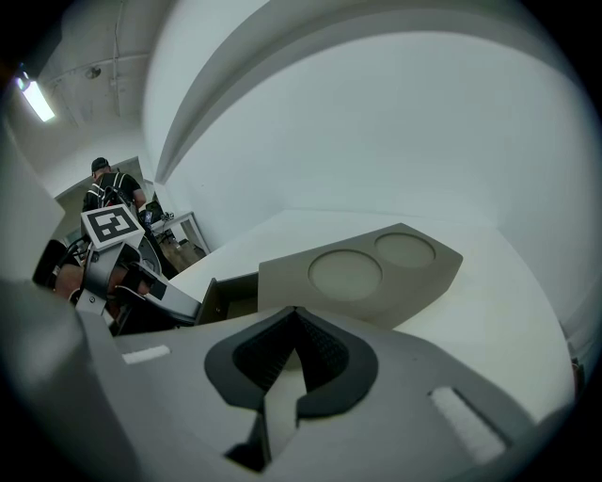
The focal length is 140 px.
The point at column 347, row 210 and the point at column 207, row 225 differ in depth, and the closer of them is the point at column 347, row 210.
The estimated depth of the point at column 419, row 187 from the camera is three hundred sixteen millimetres.
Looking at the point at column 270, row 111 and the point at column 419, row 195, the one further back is the point at column 270, row 111.
